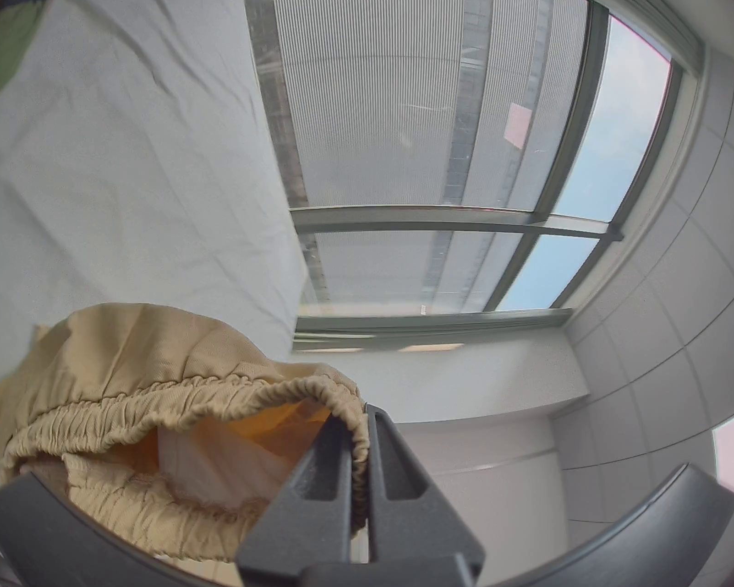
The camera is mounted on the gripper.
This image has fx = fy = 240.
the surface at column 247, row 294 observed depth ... 78.8 centimetres
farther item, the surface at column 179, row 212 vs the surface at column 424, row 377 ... the surface at column 424, row 377
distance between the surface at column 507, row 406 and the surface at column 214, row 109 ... 257.9 centimetres
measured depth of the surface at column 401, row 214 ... 138.0 centimetres
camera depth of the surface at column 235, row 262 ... 70.6 centimetres
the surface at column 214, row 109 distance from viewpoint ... 49.6 centimetres
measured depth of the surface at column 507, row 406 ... 177.6 centimetres
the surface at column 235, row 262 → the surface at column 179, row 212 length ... 28.2 centimetres
